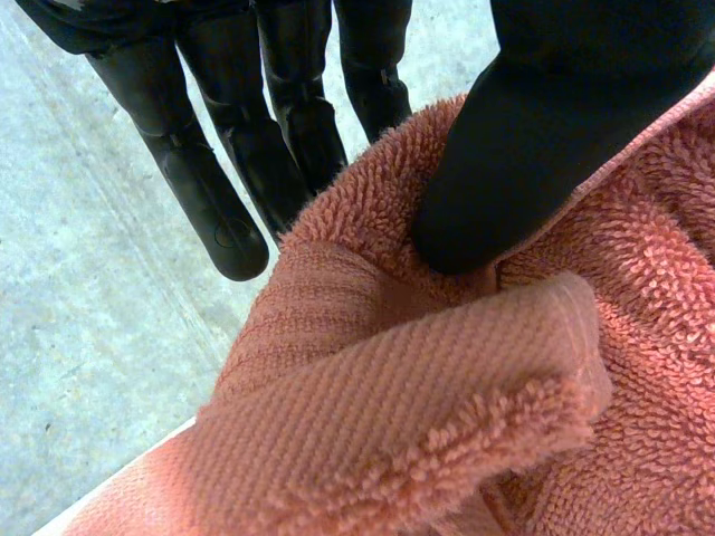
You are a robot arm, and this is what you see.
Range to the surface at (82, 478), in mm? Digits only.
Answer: 546
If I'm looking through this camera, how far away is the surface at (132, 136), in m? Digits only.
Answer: 0.588
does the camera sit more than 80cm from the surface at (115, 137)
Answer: no
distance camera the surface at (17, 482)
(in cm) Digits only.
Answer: 51.4
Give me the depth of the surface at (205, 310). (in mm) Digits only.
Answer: 631
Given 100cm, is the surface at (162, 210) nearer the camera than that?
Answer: yes
